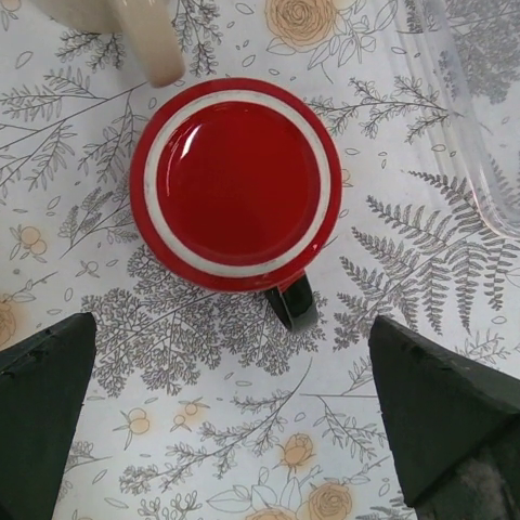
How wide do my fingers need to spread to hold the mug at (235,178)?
About 80 millimetres, judging by the image.
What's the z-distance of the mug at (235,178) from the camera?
Close to 173 millimetres.
